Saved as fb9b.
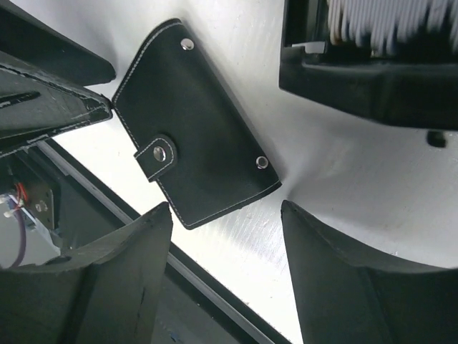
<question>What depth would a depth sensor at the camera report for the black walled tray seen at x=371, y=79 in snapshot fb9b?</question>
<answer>approx. 5.2 cm</answer>
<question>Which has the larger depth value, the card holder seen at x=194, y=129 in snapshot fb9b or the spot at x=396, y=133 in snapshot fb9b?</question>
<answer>the card holder seen at x=194, y=129 in snapshot fb9b</answer>
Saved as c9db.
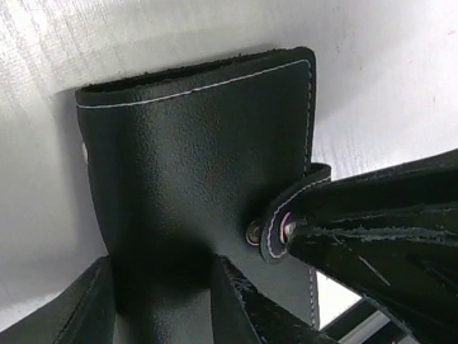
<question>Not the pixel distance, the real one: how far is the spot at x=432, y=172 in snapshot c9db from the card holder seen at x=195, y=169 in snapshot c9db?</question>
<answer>approx. 5.9 cm</answer>
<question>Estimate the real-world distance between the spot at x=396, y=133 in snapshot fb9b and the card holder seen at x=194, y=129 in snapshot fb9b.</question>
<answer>approx. 9.9 cm</answer>
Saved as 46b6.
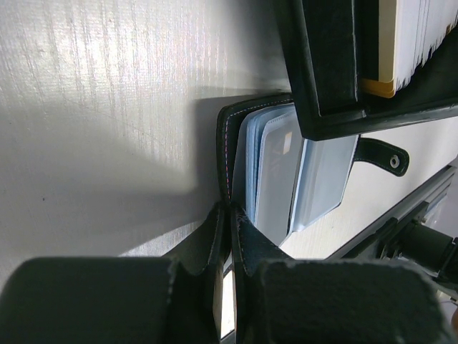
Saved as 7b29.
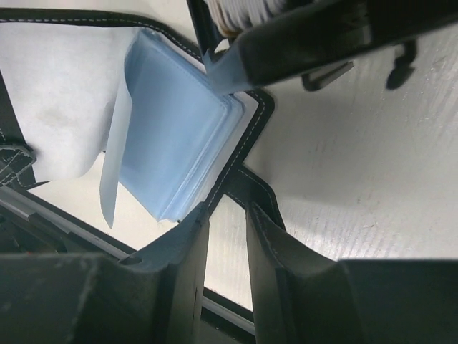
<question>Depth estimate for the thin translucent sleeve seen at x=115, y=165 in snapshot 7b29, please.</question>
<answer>approx. 15.0 cm</answer>
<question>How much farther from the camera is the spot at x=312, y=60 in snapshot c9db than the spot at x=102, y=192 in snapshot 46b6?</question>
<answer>4.5 cm</answer>
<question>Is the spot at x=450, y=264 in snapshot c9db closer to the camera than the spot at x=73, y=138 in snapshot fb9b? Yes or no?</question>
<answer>yes</answer>
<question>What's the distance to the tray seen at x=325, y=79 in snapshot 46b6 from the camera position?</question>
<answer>approx. 11.8 cm</answer>
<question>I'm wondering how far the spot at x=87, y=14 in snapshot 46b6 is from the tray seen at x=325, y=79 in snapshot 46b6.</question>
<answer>approx. 8.8 cm</answer>
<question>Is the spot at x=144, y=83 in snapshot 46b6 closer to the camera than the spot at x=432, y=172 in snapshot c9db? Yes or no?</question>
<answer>yes</answer>
